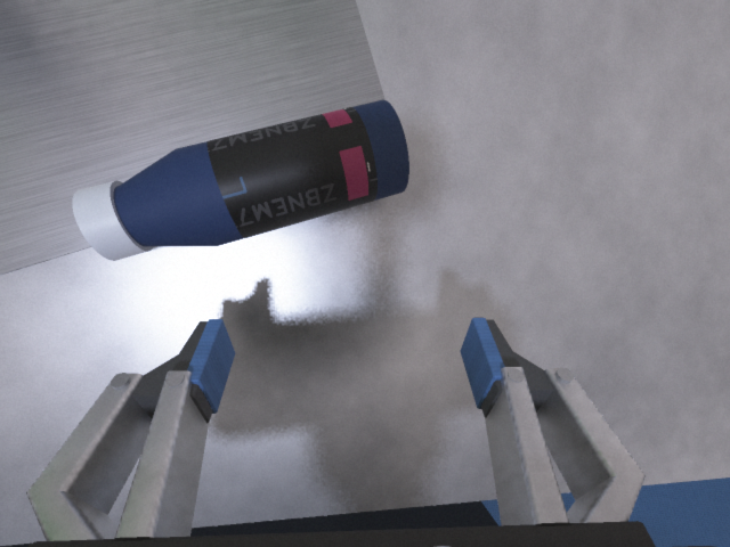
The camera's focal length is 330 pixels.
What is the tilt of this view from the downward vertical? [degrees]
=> 14
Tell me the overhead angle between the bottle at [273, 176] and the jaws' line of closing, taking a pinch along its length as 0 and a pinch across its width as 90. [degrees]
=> 17
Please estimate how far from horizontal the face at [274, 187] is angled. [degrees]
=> 17
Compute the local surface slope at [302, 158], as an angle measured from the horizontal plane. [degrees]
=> 3
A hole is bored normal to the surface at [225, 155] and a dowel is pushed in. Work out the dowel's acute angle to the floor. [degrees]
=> 61
